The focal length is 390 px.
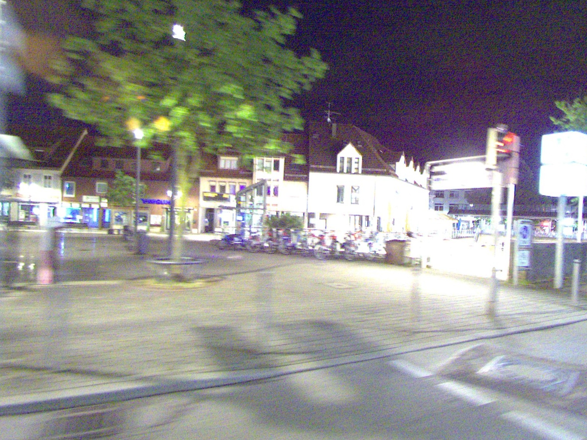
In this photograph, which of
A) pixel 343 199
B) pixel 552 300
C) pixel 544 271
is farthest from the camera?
pixel 343 199

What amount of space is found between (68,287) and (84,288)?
1.03ft

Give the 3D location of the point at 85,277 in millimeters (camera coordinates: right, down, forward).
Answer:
(-4419, 1179, 8656)

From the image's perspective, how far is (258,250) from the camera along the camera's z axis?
684 inches

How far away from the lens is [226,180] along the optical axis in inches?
1788

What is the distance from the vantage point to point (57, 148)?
1828 inches

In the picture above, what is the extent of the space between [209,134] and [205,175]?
1445 inches

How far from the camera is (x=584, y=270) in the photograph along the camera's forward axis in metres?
12.2

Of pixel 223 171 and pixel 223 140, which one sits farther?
pixel 223 171

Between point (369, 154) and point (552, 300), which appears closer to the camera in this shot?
point (552, 300)

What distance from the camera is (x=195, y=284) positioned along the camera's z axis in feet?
27.3

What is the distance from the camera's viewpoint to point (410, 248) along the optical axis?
44.3 feet

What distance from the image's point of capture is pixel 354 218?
48.2 m

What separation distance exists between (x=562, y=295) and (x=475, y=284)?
1.81 metres

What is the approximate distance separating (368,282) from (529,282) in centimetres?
441

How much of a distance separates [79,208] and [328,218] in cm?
2820

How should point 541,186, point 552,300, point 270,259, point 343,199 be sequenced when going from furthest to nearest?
point 343,199 → point 270,259 → point 541,186 → point 552,300

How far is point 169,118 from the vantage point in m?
8.02

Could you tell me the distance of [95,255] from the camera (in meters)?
13.0

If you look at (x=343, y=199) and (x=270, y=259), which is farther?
(x=343, y=199)

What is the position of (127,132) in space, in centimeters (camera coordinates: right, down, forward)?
(-348, -178, 852)

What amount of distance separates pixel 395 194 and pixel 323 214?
30.2 feet

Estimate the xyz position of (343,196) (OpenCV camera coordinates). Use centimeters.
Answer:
(576, -253, 4488)
